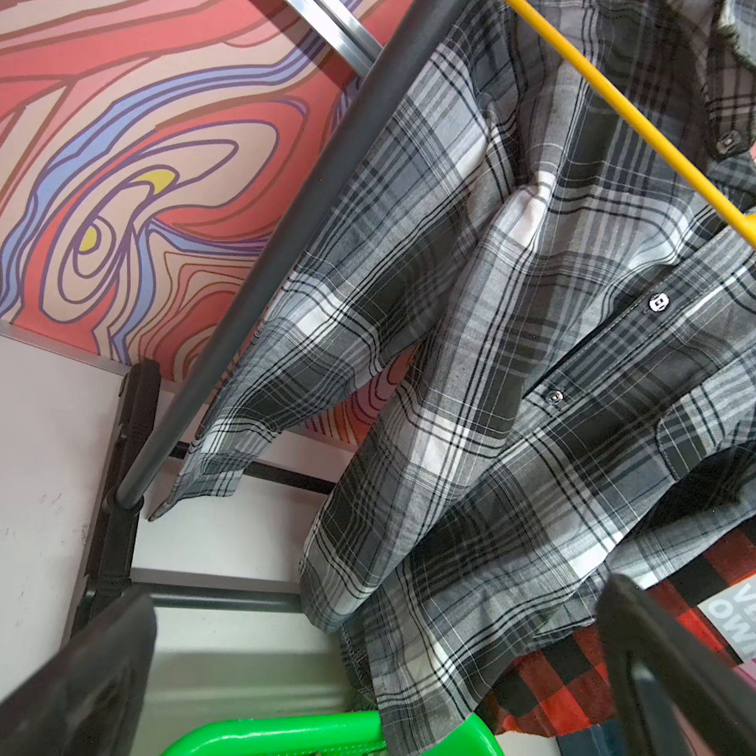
side shift to align with the grey plaid shirt at pixel (615, 368): right 198 mm
the grey plaid shirt at pixel (615, 368) depth estimate: 327 mm
